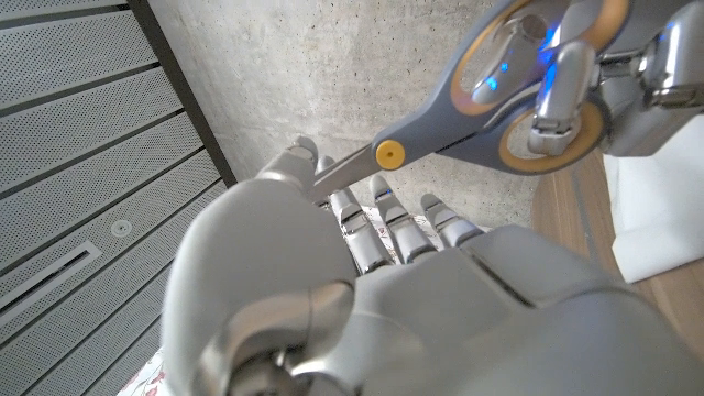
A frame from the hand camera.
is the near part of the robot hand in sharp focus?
No, the closest parts of the hand look soft and a bit blurry.

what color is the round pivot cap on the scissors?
The pivot cap is yellow.

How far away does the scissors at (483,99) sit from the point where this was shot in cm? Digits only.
11.1

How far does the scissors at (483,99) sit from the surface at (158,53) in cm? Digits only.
149.1

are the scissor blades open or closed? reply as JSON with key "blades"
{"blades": "closed"}

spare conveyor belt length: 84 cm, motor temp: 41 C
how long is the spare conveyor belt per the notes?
84 cm

